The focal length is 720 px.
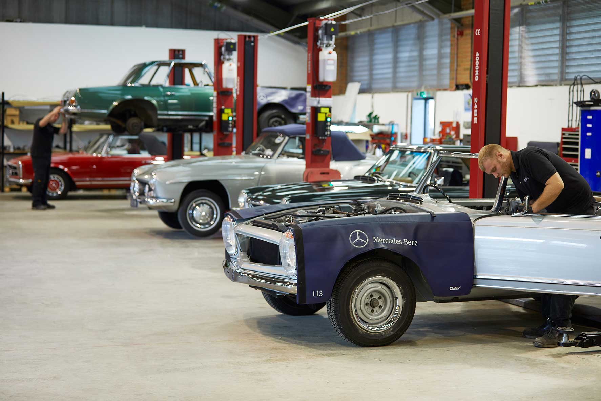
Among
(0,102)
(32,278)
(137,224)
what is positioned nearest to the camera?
(32,278)

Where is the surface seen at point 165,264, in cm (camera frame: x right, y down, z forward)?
(-165, 78, 884)

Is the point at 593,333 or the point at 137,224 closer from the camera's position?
the point at 593,333

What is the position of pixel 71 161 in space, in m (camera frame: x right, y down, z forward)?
(-5.07, -0.86, 15.98)

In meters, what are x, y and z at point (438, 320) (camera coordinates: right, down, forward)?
(1.19, 1.03, 6.22)

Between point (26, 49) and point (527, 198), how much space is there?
719 inches

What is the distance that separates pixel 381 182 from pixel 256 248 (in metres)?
3.27

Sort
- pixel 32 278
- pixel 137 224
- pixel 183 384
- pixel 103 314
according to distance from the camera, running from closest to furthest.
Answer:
pixel 183 384, pixel 103 314, pixel 32 278, pixel 137 224

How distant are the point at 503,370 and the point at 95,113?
10.5m

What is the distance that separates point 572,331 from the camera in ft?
17.4

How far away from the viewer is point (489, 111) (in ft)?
25.5

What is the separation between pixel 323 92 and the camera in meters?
11.1

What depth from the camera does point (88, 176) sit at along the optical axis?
16016 mm

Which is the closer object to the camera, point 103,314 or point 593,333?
point 593,333

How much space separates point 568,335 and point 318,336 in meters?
1.86

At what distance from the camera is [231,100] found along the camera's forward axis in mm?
14055

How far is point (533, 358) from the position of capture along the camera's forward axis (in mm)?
5090

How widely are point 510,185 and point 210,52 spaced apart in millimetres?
14815

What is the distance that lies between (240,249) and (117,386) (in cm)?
170

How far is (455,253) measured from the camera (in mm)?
5207

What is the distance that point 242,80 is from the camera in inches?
543

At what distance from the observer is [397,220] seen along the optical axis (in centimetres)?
517
